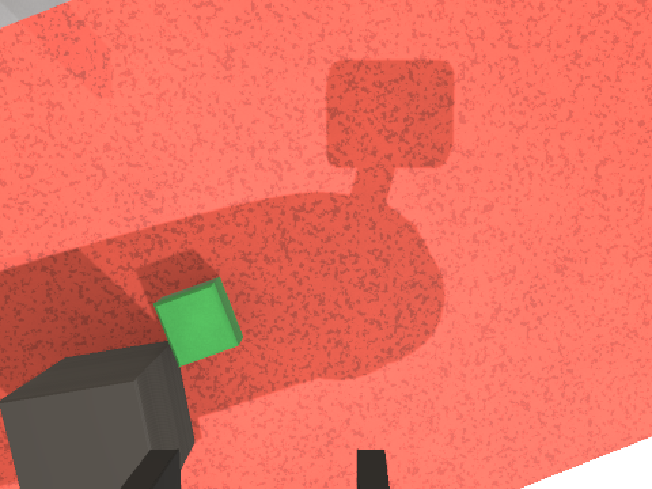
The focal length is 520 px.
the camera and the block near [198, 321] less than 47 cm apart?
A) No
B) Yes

B

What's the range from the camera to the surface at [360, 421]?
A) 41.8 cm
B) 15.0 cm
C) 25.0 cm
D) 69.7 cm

C

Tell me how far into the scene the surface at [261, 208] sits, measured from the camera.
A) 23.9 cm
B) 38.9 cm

A

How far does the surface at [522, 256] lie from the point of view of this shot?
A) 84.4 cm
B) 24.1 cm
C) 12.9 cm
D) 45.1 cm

B

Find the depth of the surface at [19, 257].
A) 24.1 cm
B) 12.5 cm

A

